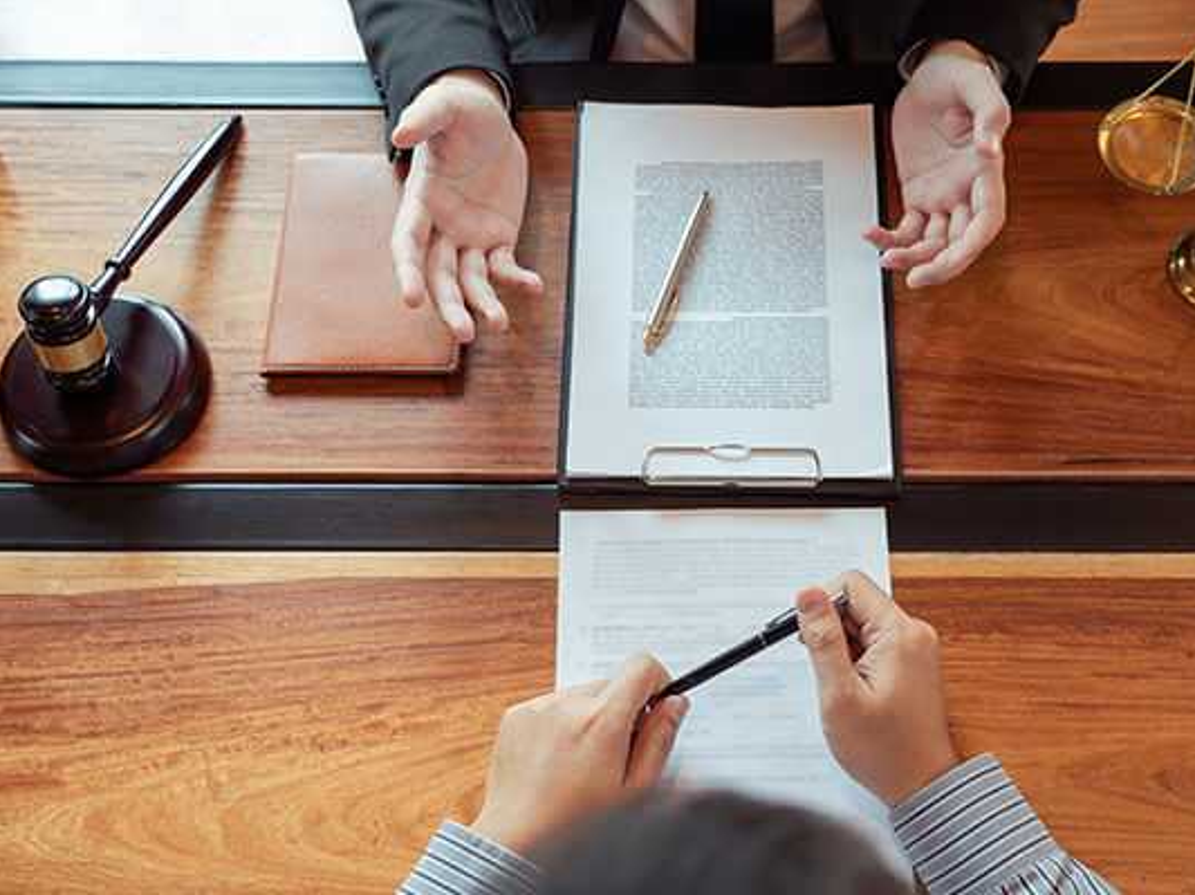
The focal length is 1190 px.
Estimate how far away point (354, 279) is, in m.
0.94
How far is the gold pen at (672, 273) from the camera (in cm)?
93.7
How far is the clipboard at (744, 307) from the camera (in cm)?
88.2
